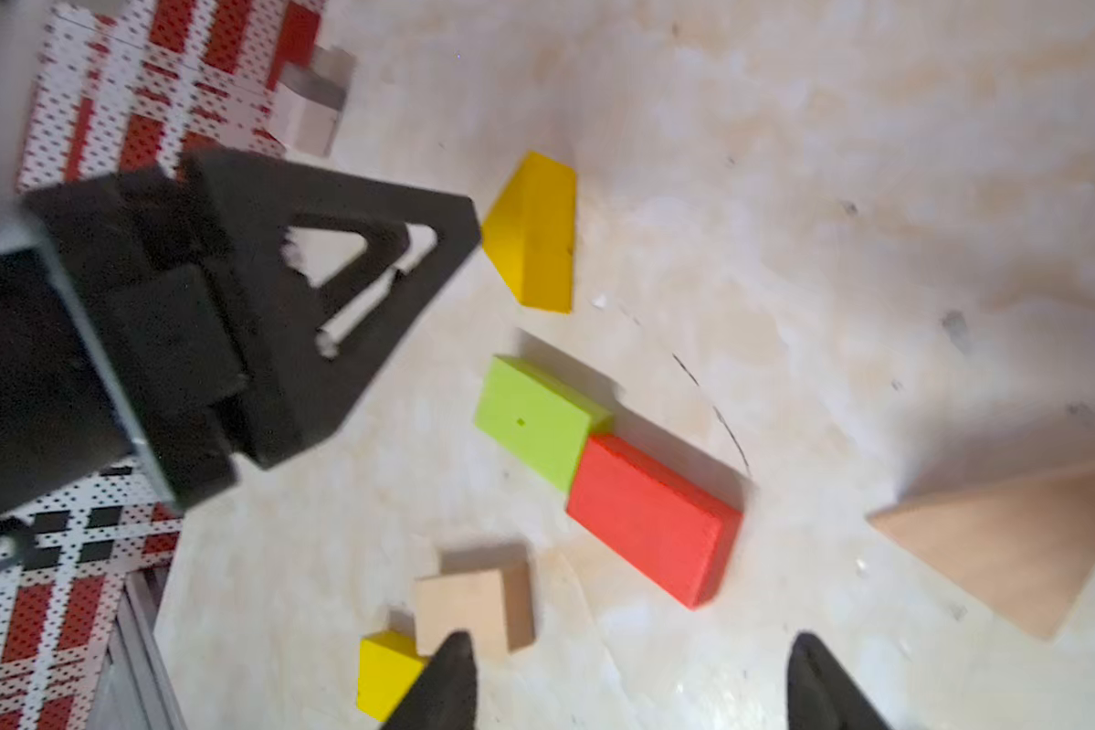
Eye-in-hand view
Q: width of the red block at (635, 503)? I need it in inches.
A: Roughly 1.2 in.
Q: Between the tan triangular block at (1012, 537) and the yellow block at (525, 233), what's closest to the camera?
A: The tan triangular block.
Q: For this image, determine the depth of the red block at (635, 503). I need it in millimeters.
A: Roughly 204 mm.
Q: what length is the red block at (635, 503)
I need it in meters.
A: Roughly 0.058 m.
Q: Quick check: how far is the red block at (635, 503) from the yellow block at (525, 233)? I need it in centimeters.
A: Roughly 10.1 cm.
